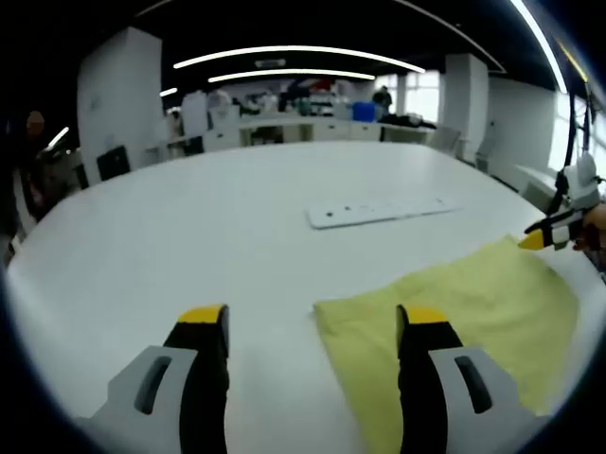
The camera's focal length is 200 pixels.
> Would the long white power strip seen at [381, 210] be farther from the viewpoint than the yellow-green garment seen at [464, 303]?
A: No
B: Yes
B
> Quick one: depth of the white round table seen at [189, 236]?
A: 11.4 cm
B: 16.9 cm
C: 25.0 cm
C
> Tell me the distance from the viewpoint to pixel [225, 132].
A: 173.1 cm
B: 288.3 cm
A
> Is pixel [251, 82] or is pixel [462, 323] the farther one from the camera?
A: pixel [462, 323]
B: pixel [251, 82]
B
